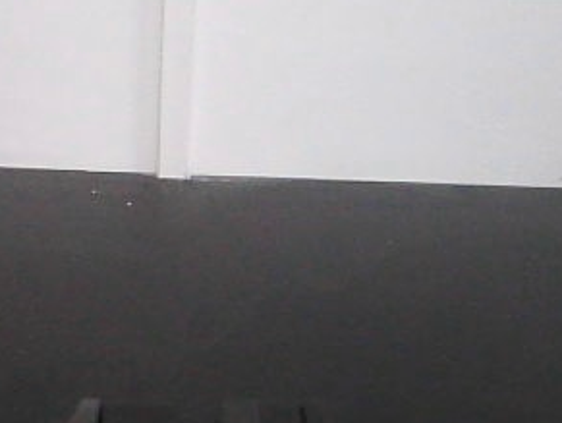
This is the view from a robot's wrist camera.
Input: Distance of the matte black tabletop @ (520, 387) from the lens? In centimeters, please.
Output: 52.4 centimeters
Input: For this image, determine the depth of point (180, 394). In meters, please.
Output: 0.484 meters
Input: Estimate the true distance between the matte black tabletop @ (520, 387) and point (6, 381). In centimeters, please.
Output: 27.1 centimeters
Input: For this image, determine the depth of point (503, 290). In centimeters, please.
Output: 65.1 centimeters
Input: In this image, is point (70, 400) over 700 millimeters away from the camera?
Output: no
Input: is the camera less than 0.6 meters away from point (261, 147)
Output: no
